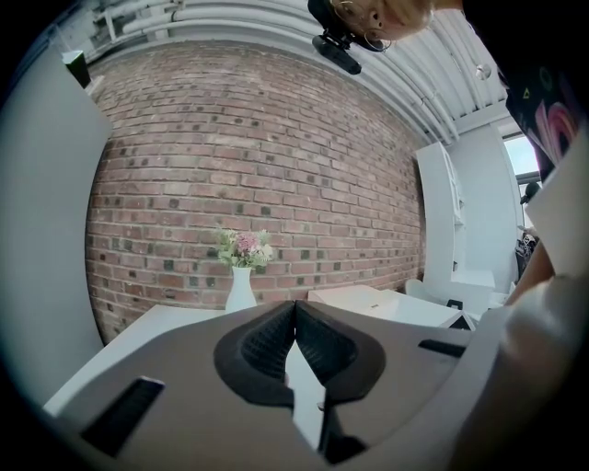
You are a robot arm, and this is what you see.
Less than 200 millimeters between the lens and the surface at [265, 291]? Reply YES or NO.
NO

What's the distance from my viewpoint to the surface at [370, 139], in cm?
83.5 centimeters

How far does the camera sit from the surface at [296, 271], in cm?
60.6 centimeters

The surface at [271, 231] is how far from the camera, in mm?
573 millimeters

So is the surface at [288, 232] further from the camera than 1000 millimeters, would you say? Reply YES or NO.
NO

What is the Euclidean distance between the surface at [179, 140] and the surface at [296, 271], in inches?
31.3 inches

